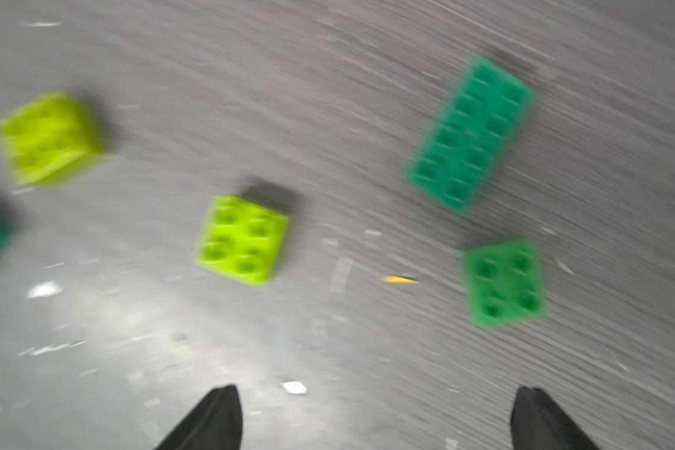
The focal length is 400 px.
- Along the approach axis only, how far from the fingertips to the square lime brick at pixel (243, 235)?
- approximately 95 mm
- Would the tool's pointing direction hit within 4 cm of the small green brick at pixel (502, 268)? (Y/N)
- N
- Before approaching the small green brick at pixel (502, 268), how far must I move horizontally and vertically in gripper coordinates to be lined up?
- right by 52 mm; down by 28 mm
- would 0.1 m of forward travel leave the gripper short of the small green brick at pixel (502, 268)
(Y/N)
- N
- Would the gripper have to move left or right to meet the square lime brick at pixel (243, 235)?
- left
